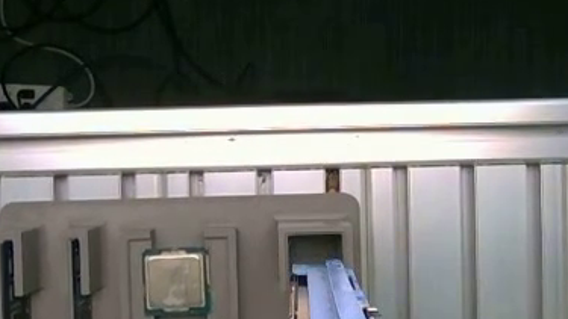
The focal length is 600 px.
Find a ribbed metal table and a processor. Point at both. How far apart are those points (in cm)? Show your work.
Ribbed metal table: at (543, 294), depth ≈ 35.8 cm
Processor: at (179, 281), depth ≈ 33.2 cm
Gap across the image ≈ 21.3 cm
Depth gap = 35.8 − 33.2 = 2.6 cm
Straight-line distance = √(gap across the image² + depth gap²) = √(21.3² + 2.6²) = 21.5 cm
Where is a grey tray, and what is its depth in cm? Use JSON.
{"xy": [87, 221], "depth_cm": 34.1}
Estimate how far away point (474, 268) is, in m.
0.36
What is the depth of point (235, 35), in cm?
120.1
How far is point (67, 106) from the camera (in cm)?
119.5
